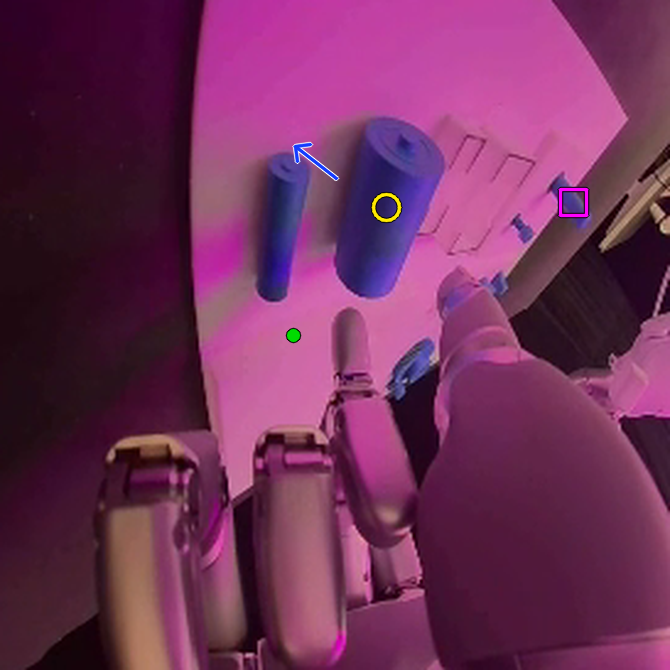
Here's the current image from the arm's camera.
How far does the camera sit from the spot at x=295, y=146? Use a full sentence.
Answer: From the lens, the spot at x=295, y=146 is about 0.113 metres away.
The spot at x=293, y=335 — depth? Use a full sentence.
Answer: From the viewpoint of this photo, the spot at x=293, y=335 is 0.199 metres away.
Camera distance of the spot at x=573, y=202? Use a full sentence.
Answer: The spot at x=573, y=202 has a depth from the camera of 0.221 metres.
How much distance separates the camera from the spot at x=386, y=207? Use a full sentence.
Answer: The z-distance from the camera to the spot at x=386, y=207 is 0.115 metres.
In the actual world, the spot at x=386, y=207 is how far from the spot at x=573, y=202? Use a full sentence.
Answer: The direct distance between the spot at x=386, y=207 and the spot at x=573, y=202 works out to 0.212 metres.
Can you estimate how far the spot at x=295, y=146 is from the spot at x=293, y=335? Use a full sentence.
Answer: The 3D distance between the spot at x=293, y=335 and the spot at x=295, y=146 comes to 0.102 metres.
